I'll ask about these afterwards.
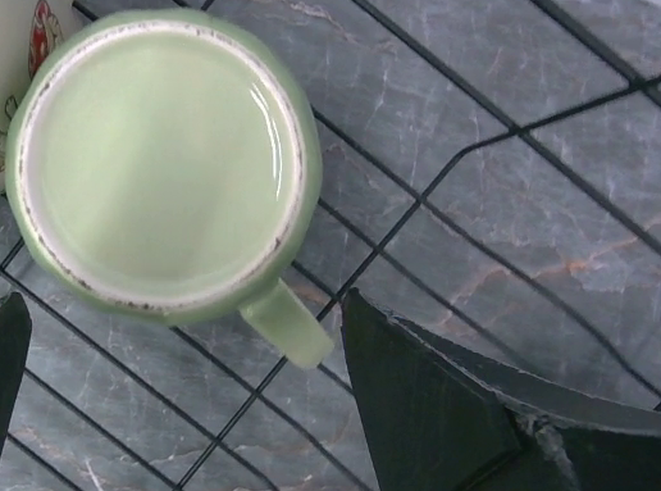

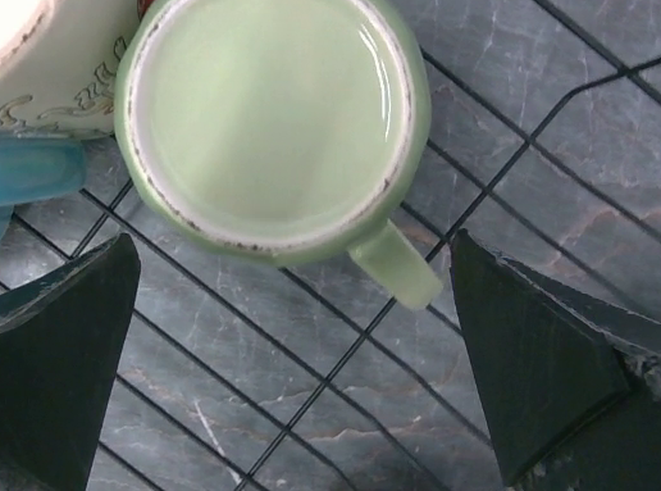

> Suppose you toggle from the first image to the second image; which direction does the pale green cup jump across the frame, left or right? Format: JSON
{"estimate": "right"}
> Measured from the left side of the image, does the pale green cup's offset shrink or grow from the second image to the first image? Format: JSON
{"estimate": "shrink"}
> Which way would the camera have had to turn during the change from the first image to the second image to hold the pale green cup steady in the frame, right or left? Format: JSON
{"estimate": "right"}
